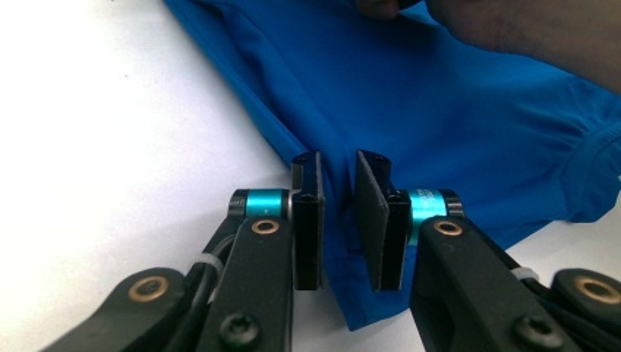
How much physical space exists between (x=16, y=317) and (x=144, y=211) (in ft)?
0.127

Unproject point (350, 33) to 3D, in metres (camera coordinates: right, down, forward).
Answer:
(0.020, -0.073, 0.162)

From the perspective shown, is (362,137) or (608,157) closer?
(362,137)

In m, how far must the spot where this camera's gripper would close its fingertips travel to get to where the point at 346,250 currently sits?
0.024

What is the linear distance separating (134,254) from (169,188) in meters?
0.023

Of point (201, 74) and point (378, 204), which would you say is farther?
point (201, 74)

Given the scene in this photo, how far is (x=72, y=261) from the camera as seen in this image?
0.089 meters

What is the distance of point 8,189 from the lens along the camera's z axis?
9.5 cm

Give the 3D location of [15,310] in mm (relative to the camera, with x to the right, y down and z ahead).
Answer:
(-76, 34, 81)

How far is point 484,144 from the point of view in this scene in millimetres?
151

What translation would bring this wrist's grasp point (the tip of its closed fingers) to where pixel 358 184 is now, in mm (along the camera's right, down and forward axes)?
(5, 1, -10)

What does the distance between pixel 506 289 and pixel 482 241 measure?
0.051ft

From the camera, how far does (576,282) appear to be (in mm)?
57

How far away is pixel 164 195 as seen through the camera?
10.5 centimetres

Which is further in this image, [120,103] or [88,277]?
[120,103]

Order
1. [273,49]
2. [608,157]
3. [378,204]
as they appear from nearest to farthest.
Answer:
1. [378,204]
2. [273,49]
3. [608,157]

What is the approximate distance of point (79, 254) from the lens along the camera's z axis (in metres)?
0.091

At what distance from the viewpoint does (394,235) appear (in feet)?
0.265

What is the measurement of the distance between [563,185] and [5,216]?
0.225m

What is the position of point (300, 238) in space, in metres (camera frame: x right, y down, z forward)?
(-0.002, 0.016, 0.081)

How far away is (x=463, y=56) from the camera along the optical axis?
175 millimetres

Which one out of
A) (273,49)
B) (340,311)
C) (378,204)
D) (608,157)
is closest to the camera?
(378,204)

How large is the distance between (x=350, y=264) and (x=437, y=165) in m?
0.062

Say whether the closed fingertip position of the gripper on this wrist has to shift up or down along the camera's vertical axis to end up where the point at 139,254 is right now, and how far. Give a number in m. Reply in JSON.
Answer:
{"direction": "down", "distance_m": 0.021}

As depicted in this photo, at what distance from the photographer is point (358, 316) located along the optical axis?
0.337 ft

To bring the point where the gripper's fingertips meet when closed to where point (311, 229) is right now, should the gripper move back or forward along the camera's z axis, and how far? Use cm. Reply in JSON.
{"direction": "back", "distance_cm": 3.1}

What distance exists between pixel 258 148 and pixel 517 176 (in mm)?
125
